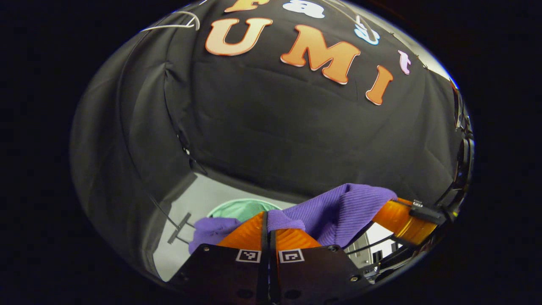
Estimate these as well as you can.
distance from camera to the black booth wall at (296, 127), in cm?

65.3 centimetres.

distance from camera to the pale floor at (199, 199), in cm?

78.6 centimetres.

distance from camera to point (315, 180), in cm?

87.3 centimetres.

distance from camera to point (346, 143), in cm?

67.3 centimetres.

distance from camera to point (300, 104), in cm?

57.6 centimetres.

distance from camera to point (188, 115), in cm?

71.9 centimetres.

